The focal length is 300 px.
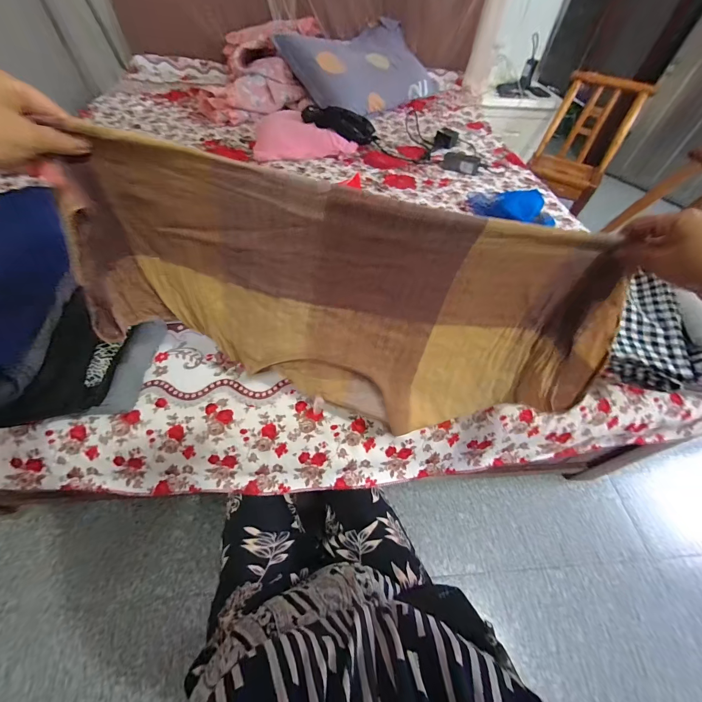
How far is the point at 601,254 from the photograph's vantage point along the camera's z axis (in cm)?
33.8

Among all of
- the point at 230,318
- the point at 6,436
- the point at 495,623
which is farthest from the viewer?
the point at 495,623

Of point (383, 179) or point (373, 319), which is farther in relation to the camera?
point (383, 179)

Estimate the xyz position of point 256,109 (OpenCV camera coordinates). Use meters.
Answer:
(-0.376, -0.957, 1.208)

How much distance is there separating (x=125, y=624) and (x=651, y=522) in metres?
1.366

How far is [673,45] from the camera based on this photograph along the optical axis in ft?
4.994

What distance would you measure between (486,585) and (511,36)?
7.065ft

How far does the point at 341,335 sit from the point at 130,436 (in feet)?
1.221

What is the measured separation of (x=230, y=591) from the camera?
1.407 feet

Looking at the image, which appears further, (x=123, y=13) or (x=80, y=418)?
(x=123, y=13)

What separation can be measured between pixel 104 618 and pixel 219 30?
2140 millimetres

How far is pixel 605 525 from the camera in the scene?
84.8 cm

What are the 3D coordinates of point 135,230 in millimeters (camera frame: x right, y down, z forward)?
(-238, -133, 336)

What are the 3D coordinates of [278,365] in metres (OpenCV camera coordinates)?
(-0.103, 0.021, 0.431)

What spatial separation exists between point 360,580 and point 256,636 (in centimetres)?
14.2

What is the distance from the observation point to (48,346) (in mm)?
395

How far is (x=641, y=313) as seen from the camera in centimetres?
49.3

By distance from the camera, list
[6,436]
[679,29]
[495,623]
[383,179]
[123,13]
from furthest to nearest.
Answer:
[679,29] → [123,13] → [383,179] → [495,623] → [6,436]

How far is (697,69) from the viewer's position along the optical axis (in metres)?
1.463

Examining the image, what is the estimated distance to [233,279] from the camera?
0.365 metres

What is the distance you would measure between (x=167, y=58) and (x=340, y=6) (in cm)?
80.4

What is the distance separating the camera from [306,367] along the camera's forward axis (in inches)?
16.85

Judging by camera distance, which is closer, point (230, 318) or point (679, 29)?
point (230, 318)
